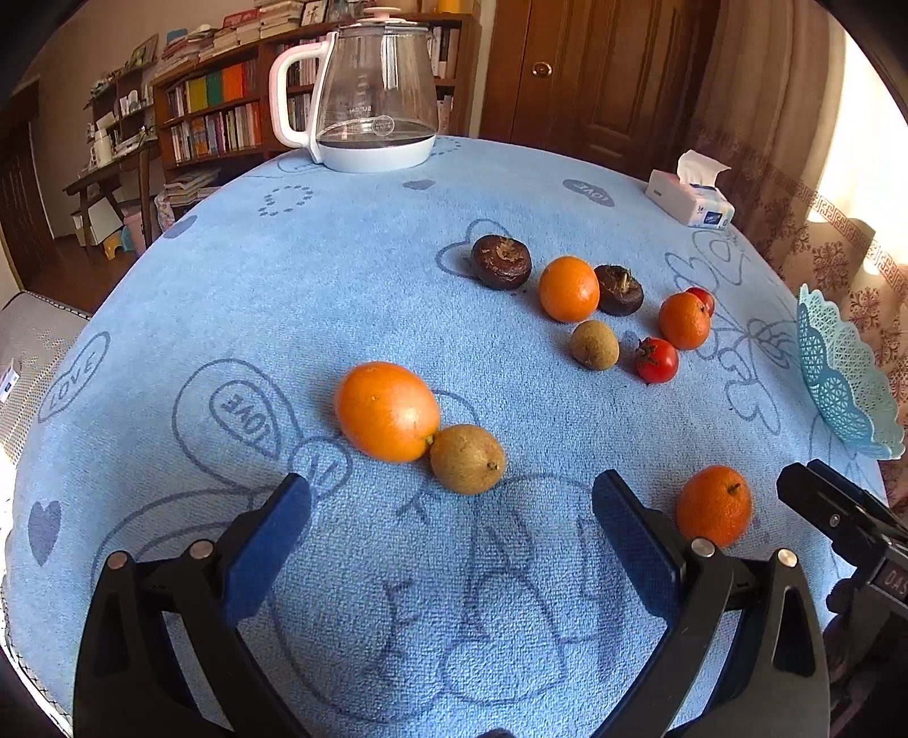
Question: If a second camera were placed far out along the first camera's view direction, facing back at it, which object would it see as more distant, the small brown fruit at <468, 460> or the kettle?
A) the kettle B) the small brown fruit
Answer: B) the small brown fruit

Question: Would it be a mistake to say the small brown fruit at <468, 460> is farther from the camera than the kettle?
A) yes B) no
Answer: A) yes

